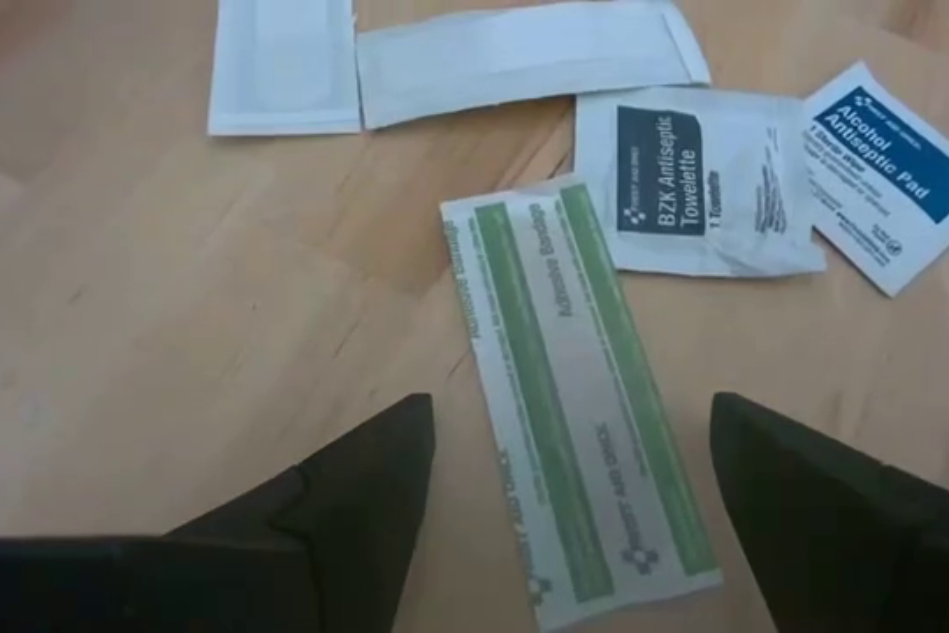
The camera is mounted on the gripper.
Prompt: Considering the location of the white packet near (689, 157), what displacement along the camera's left/right, up/down and forward/back would the long pale green strip near (591, 577) need to reach it? In cm, please. Positive means right and up and forward.
Response: [2.8, 8.5, 3.5]

Prompt: Hey, can you tell me if the white packet is wider than 12 centimeters? Reply YES or NO.
Response: NO

